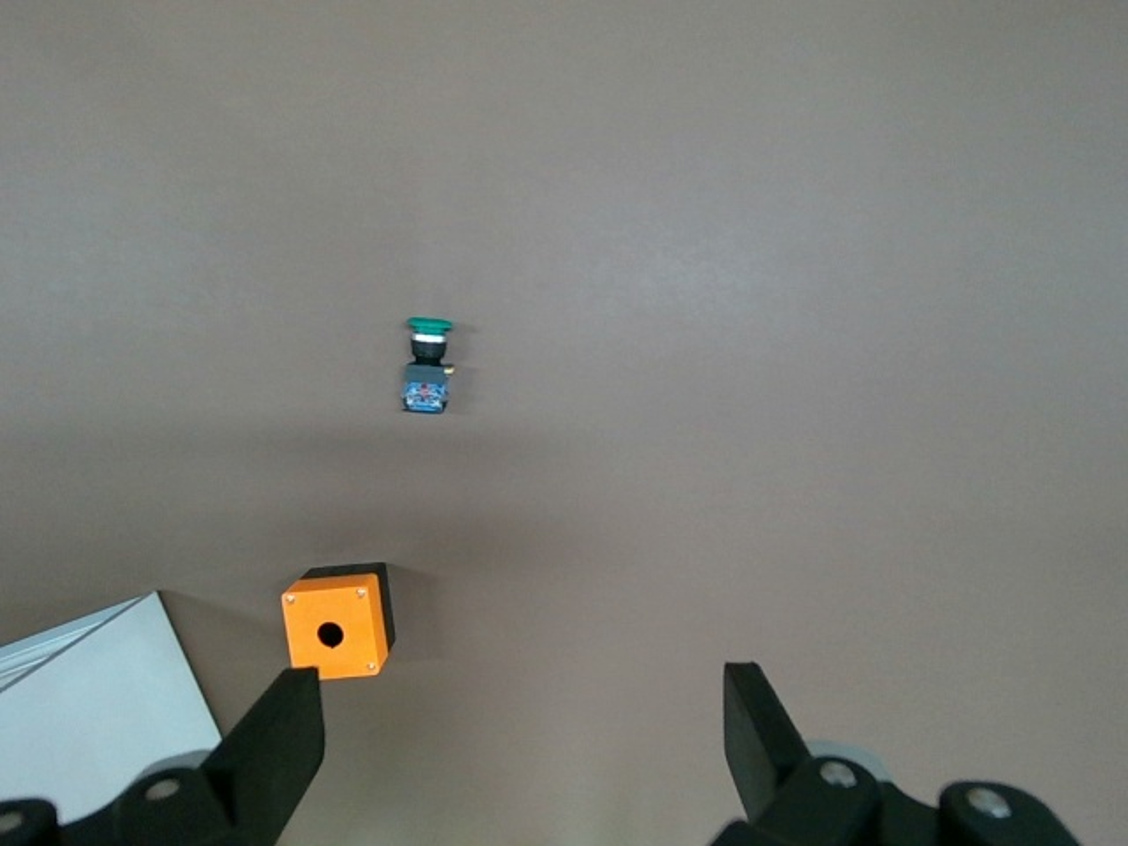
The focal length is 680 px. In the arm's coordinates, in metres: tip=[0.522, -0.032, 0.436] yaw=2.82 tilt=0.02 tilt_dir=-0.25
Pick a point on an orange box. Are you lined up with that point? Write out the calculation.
Orange box: pixel (339, 607)
Spot straight below the gripper: (558, 434)
Offset right in the image ≈ -0.182 m
Offset up in the image ≈ -0.133 m
Image right, in the arm's axes = (cos(yaw), sin(yaw)) = (cos(2.82), sin(2.82)) = (-0.949, 0.316)
Image up, in the arm's axes = (-sin(yaw), cos(yaw)) = (-0.316, -0.949)
Move = offset right · image right + offset up · image up = -0.182 · (-0.949, 0.316) + (-0.133) · (-0.316, -0.949) = (0.215, 0.069) m
Target = tip + move = (0.522, -0.032) + (0.215, 0.069) = (0.737, 0.037) m
Distance to move = √(0.215² + 0.069²) = 0.226 m
Lined up (within 0.02 m)? 0.226 ≥ 0.02, so no
